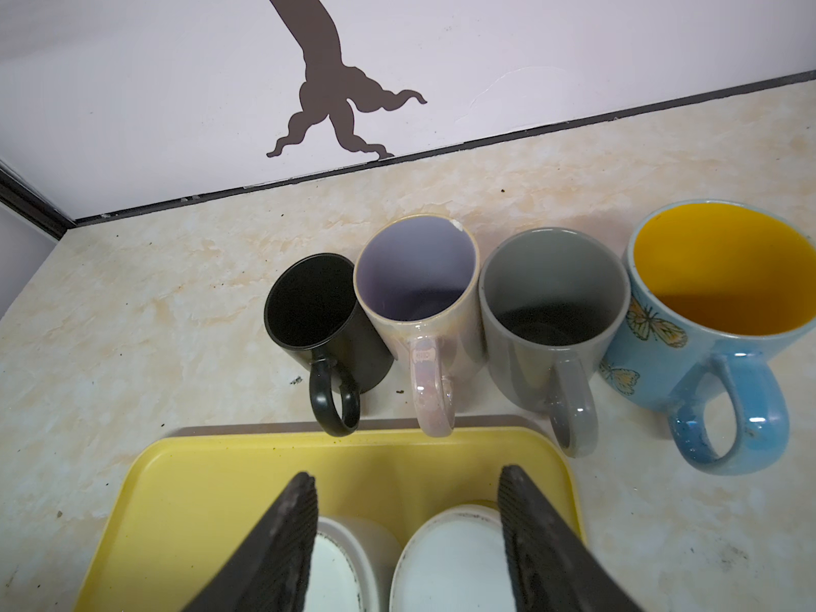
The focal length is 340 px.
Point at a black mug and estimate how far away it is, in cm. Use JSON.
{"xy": [316, 322], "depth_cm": 31.6}
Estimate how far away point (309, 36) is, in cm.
42.0
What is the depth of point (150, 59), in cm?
44.3
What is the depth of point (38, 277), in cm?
55.6
